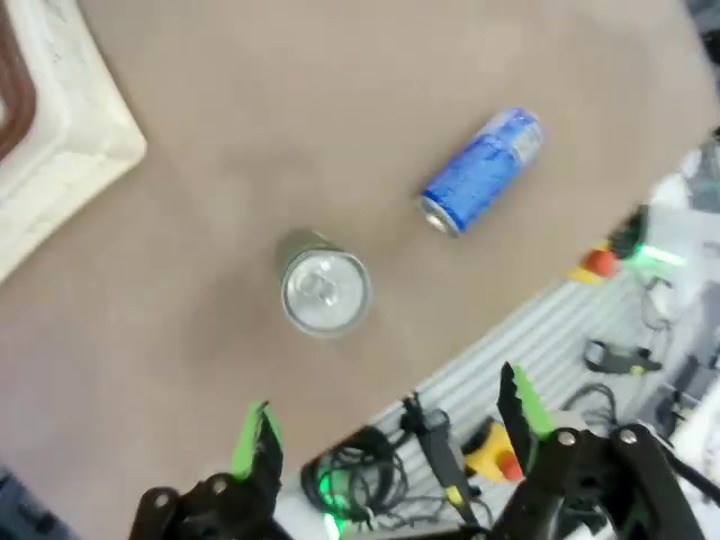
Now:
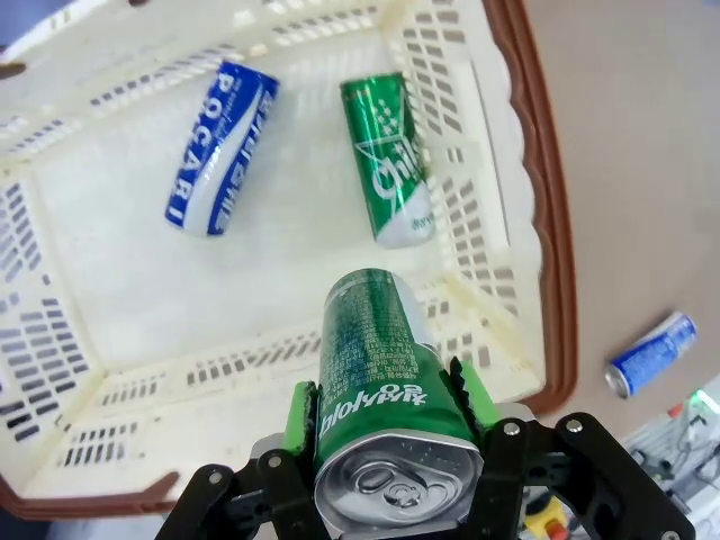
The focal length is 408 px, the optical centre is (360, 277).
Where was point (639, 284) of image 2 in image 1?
[420, 89]
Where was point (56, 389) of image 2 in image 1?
out of view
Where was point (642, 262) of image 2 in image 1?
[412, 63]
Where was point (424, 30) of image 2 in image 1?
out of view
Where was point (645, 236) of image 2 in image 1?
[401, 34]
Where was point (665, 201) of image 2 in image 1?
out of view
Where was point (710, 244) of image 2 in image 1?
[528, 30]
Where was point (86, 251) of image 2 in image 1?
out of view
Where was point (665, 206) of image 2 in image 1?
out of view
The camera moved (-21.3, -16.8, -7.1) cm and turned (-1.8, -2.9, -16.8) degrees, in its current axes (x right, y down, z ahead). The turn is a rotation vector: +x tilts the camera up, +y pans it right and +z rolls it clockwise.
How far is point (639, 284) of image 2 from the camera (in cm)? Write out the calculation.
Same point in image 1: (420, 89)
Lens distortion: too large to triangulate
Depth ~ 41.1 cm
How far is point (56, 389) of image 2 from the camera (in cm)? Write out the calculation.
Same point in image 1: out of view, so can't triangulate
Depth ~ 27.9 cm
